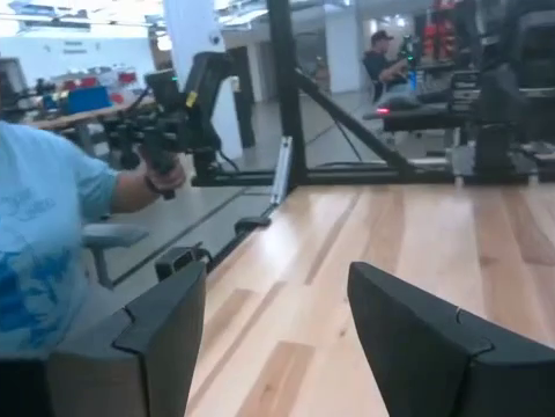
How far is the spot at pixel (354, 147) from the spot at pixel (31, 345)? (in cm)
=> Around 65.7 cm
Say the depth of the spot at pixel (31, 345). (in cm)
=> Around 49.0 cm
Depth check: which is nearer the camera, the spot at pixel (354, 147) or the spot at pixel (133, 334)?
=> The spot at pixel (133, 334)
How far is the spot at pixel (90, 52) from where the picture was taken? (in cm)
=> Around 379.7 cm
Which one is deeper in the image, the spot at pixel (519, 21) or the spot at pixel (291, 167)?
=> The spot at pixel (291, 167)
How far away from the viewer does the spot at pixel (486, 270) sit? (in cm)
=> Around 44.1 cm
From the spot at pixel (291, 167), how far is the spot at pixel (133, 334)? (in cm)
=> Around 75.1 cm
